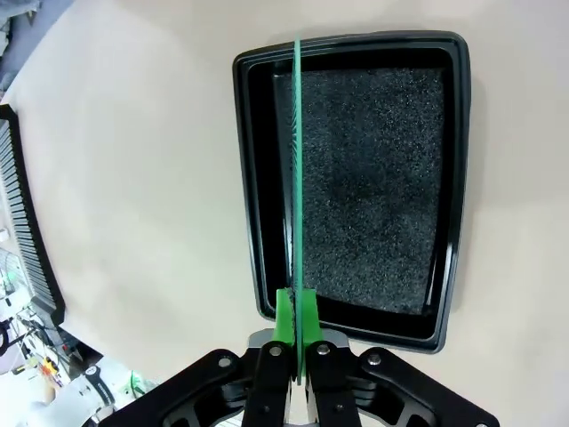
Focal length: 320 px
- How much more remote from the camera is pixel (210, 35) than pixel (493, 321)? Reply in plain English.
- Pixel (210, 35) is farther by 3.6cm.
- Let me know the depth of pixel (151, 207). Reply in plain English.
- It's 31.5cm away.
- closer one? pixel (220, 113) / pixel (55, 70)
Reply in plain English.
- Looks like pixel (220, 113).
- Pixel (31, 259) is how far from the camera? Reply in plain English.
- I'd say 55.5cm.
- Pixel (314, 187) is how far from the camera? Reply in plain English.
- Roughly 20.8cm.
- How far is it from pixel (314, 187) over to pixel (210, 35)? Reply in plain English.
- It's about 15.1cm.
